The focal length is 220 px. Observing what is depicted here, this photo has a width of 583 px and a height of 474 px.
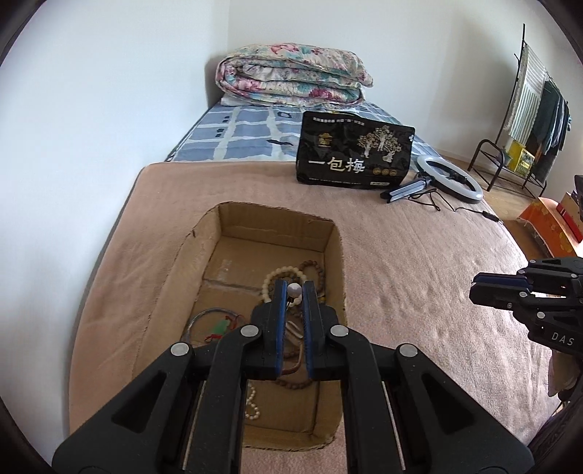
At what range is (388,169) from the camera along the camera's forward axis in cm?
42.1

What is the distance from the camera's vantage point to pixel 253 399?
0.171 meters

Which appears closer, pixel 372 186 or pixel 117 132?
pixel 117 132

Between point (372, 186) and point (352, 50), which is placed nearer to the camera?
point (372, 186)

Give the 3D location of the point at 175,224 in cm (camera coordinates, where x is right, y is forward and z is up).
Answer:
(-19.1, 33.3, 0.9)

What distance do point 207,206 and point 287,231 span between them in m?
0.161

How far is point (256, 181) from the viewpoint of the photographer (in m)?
0.436

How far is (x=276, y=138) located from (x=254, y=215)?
40.9 centimetres

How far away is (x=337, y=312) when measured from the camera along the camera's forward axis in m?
0.210

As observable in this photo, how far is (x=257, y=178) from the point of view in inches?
17.43

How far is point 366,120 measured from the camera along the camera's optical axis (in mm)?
363

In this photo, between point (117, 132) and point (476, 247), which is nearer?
point (117, 132)

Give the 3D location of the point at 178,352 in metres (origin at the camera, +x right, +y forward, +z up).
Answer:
(-0.040, 0.063, -0.043)

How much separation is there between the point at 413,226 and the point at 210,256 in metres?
0.362

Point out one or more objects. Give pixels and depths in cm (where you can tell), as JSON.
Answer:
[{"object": "open cardboard box", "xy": [333, 233], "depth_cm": 28.3}, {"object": "clothes rack", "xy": [528, 120]}, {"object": "folded floral quilt", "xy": [292, 80], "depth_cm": 86.8}, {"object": "black snack bag", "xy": [355, 155], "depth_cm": 40.7}, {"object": "small pearl earring", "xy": [293, 289]}]

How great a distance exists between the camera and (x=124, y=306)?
21.9 cm

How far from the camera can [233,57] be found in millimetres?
718

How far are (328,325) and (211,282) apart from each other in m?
0.216
